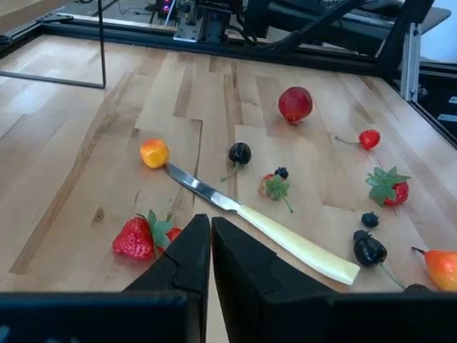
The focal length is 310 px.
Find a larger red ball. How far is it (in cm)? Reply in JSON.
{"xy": [295, 104], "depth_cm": 42.8}
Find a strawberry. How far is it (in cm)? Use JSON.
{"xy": [132, 244], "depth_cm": 23.4}
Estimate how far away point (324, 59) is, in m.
0.64
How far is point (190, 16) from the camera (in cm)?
64.5
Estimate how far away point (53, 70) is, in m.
0.51
